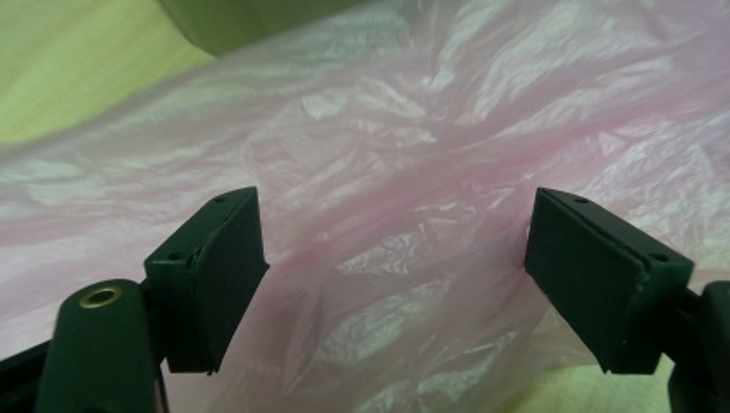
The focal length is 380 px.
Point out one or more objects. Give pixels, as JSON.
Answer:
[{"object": "bag", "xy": [405, 172]}]

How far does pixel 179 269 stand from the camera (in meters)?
0.065

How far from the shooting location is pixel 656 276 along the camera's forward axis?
0.214 feet

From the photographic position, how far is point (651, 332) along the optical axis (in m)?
0.069

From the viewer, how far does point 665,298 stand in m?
0.067

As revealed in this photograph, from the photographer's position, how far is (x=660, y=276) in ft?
0.214

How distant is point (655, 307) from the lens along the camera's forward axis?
0.067 meters

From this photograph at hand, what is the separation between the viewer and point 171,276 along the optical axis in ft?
0.215

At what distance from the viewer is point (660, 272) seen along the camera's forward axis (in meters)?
0.065
